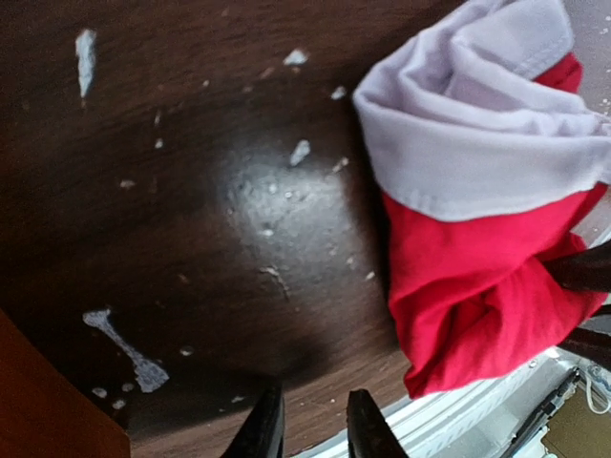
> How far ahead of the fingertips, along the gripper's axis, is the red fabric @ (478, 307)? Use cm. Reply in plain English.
Counting only the direction the gripper points, the red fabric @ (478, 307) is ahead of the jaw tips by 1.0 centimeters.
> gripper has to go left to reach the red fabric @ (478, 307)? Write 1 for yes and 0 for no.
0
